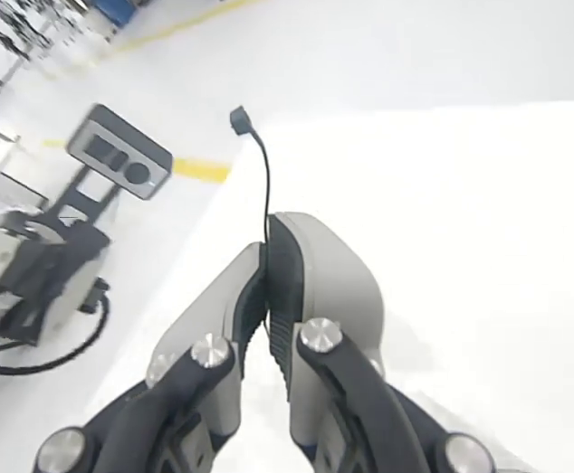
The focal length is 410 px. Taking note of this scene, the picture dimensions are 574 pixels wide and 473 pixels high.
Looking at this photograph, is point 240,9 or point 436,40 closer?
point 436,40

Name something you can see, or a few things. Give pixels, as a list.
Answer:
- black zip tie (269,187)

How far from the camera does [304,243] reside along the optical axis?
0.363 feet

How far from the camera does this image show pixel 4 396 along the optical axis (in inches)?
85.25

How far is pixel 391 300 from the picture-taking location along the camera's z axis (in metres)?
0.365

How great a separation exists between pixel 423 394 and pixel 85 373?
1.966 meters

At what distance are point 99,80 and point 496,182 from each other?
5.138 m

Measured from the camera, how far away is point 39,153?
14.578 ft

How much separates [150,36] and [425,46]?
137.86 inches

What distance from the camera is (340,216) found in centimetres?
45.7

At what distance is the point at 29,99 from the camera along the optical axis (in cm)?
549.7

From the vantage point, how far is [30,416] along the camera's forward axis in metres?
1.930

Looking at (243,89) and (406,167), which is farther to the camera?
(243,89)

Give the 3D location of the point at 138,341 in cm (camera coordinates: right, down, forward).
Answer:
(-20.8, 14.6, 54.8)

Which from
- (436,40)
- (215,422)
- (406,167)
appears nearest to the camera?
(215,422)

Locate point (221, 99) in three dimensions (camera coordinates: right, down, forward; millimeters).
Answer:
(-415, -851, 2473)

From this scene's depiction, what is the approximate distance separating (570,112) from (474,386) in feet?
0.829

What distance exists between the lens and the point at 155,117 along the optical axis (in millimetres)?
2987
